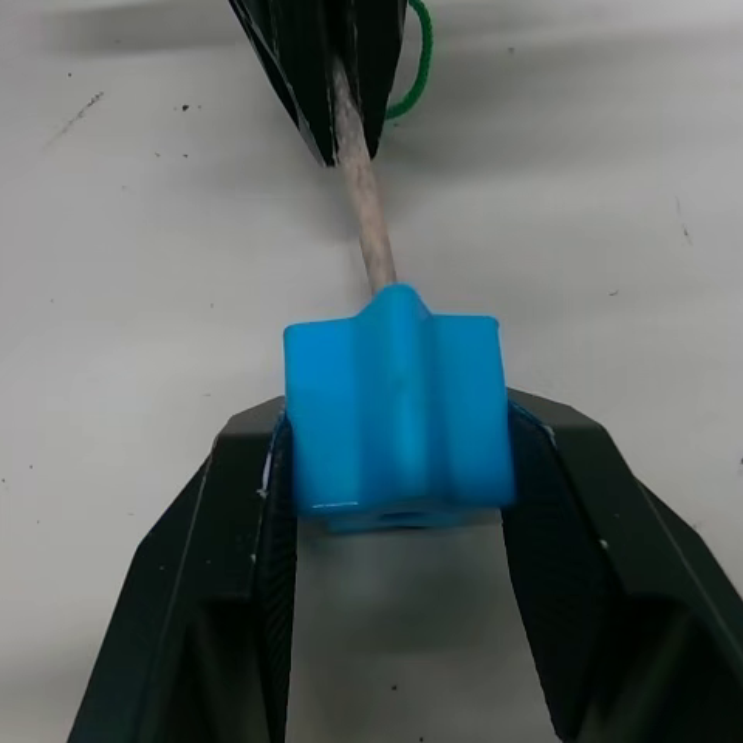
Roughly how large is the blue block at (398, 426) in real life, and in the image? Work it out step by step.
True size ≈ 3.3 cm
Opposite edges: (387, 287), (406, 525)
Apparent size = √((406 − 387)² + (525 − 287)²) = 239 px
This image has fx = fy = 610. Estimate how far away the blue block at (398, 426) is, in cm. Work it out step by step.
Depth = focal length × true size ÷ apparent size = 610 × 3.3 ÷ 239 = 8.4 cm
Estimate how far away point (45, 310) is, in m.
0.115
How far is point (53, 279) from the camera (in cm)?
11.8
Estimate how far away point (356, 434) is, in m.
0.081
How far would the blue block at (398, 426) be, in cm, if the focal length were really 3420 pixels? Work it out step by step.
Depth = focal length × true size ÷ apparent size = 3420 × 3.3 ÷ 239 = 47.2 cm
